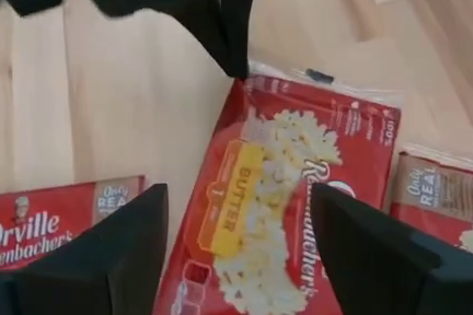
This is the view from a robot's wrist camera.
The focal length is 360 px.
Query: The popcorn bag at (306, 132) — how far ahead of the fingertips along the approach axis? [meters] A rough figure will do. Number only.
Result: 0.11
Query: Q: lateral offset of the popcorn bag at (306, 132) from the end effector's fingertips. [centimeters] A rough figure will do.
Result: 5 right
